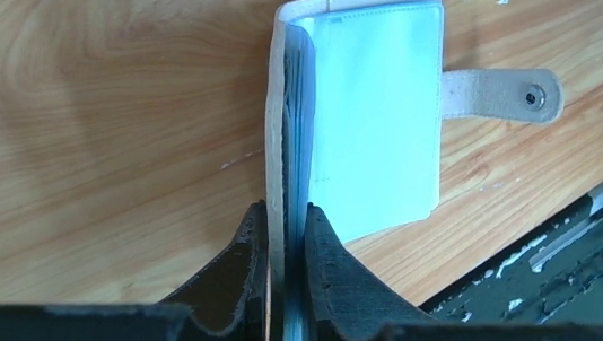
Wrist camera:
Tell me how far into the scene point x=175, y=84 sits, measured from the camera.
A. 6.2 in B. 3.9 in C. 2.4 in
A
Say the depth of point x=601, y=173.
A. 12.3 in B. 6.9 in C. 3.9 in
A
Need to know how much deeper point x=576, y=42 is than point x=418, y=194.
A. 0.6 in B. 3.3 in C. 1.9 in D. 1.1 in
C
